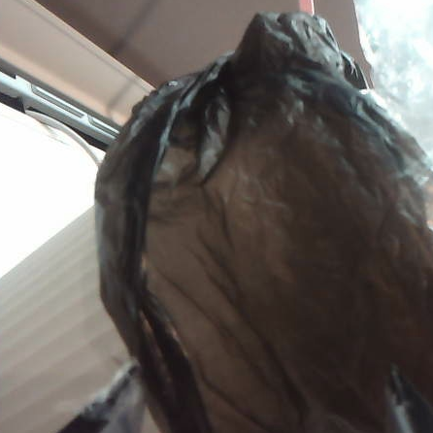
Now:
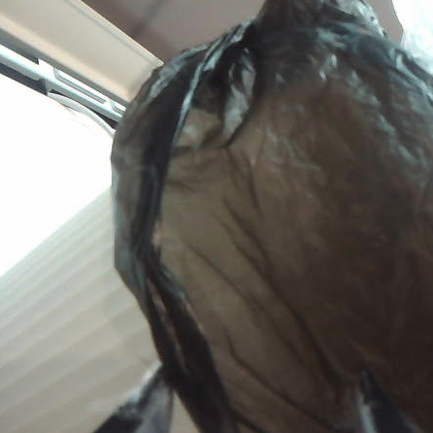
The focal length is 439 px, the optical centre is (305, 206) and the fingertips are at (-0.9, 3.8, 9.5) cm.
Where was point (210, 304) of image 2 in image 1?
[183, 330]
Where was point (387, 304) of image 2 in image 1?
[348, 330]
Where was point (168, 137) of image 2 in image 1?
[148, 175]
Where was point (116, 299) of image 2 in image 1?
[94, 322]
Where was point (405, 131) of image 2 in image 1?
[364, 172]
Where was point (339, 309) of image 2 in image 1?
[303, 335]
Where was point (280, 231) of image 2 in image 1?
[249, 263]
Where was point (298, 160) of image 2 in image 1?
[267, 199]
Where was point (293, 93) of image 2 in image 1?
[264, 136]
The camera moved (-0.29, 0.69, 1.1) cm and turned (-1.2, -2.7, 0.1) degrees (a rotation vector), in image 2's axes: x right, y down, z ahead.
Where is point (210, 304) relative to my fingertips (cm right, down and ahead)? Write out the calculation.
Match in image 1: (183, 330)
Lens distortion: small
With the camera's turn undone = (183, 330) rotated by (1.2, 2.7, -0.1) degrees = (206, 319)
Shift in y = 319 − 304 = 15 px
Pixels from centre = 319 − 206 = 113 px
Depth = (focal length × move down − pixels from centre × move ahead) / shift = (439 × 0.69 − 113 × 1.1) / 15 = (302.91 − 124.3) / 15 = 178.61 / 15 = 11.9 cm
Right of the camera = (x − centre x) × depth / focal length = (210 − 305) × 11.9 / 439 = -2.6 cm
Down from the camera = (y − centre y) × depth / focal length = (304 − 206) × 11.9 / 439 = 2.7 cm
Offset = (right, down, depth) − fingertips = (-2.6, 2.7, 11.9) − (-0.9, 3.8, 9.5) = (-1.7, -1.1, 2.4) cm
Between the fingers? no
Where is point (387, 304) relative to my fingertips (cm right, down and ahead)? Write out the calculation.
Match in image 1: (348, 330)
Lens distortion: small
With the camera's turn undone = (348, 330) rotated by (1.2, 2.7, -0.1) degrees = (369, 321)
Shift in x = 369 − 387 = -18 px
Pixels from centre = 369 − 305 = 64 px
Depth = (focal length × move right − pixels from centre × move ahead) / shift = (439 × (-0.29) − 64 × 1.1) / (-18) = (-127.31 − 70.4) / (-18) = -197.71 / (-18) = 11.0 cm
Right of the camera = (x − centre x) × depth / focal length = (387 − 305) × 11.0 / 439 = 2.1 cm
Down from the camera = (y − centre y) × depth / focal length = (304 − 206) × 11.0 / 439 = 2.5 cm
Offset = (right, down, depth) − fingertips = (2.1, 2.5, 11.0) − (-0.9, 3.8, 9.5) = (3.0, -1.3, 1.5) cm
Between the fingers? no
